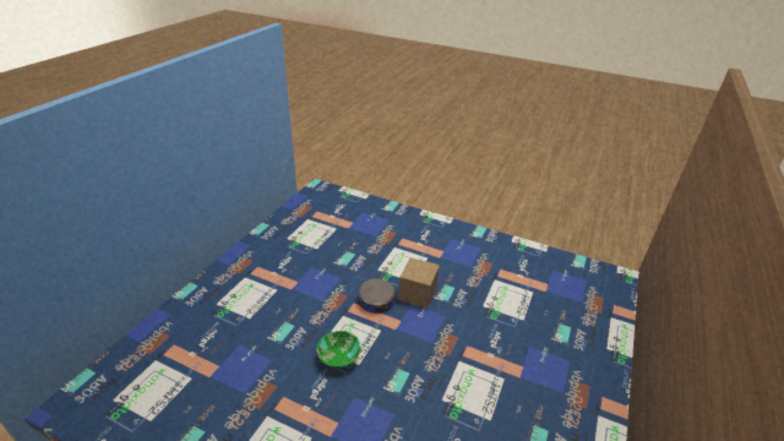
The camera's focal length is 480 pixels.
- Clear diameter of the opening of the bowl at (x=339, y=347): 8.3 centimetres
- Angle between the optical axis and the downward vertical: 54 degrees
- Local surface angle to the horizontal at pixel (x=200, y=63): 90 degrees
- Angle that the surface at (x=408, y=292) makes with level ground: 90 degrees
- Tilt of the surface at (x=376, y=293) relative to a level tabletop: 0 degrees
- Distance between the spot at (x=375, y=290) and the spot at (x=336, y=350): 16.9 centimetres
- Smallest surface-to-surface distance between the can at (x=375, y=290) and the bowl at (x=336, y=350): 9.0 centimetres
